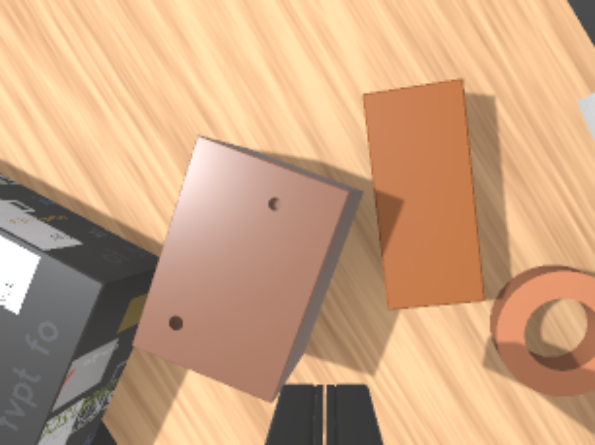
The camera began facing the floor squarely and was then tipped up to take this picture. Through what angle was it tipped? 12 deg
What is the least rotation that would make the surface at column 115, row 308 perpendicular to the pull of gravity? 90 deg
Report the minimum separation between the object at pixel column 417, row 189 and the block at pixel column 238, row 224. 0.6 centimetres
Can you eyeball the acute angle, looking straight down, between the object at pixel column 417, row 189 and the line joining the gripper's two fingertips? 82 deg
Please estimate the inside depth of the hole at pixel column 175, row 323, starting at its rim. 0.6 centimetres
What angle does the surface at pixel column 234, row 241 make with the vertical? 90 deg
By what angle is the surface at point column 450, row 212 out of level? 0 deg
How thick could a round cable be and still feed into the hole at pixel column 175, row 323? 0.6 centimetres
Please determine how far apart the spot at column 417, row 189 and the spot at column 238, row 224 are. 7.5 centimetres
